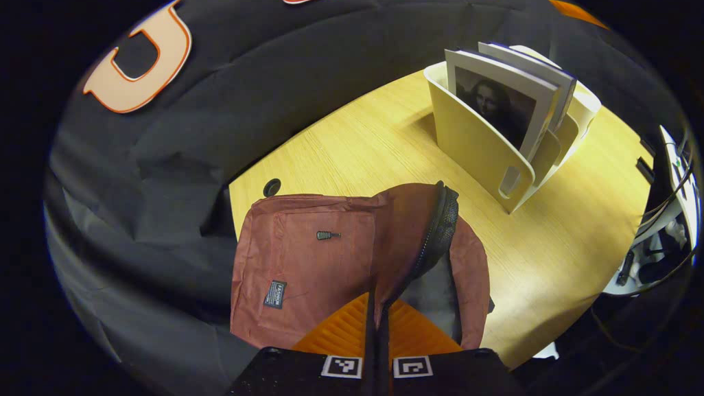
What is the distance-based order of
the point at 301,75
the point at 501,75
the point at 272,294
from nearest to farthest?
the point at 501,75 → the point at 272,294 → the point at 301,75

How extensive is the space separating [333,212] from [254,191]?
30.1 centimetres

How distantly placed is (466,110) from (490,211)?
0.191 metres

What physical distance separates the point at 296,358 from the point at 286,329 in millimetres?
224

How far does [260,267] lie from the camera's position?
301mm

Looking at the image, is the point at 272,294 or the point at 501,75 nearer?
the point at 501,75

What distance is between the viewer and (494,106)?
0.754ft

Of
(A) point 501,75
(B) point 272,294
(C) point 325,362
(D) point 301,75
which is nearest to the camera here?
(C) point 325,362

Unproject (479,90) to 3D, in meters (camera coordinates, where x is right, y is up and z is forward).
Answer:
(0.171, 0.172, 0.233)

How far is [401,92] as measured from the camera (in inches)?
20.34

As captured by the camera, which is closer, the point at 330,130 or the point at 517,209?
the point at 517,209

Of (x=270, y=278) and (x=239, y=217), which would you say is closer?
(x=270, y=278)

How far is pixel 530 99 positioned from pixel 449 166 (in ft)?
0.725

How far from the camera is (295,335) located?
0.225m

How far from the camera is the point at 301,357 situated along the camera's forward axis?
0.203 ft

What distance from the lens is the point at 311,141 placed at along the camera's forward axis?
53.5 centimetres

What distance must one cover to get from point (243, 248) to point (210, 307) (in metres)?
0.302

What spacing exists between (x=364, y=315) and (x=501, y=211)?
314 mm

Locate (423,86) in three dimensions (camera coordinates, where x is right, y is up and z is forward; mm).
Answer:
(184, 344, 502)

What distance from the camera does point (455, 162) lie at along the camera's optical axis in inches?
14.69

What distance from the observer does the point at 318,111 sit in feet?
1.791

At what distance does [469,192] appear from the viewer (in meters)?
0.338

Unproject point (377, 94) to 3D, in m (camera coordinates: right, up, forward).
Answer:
(0.065, 0.326, 0.543)
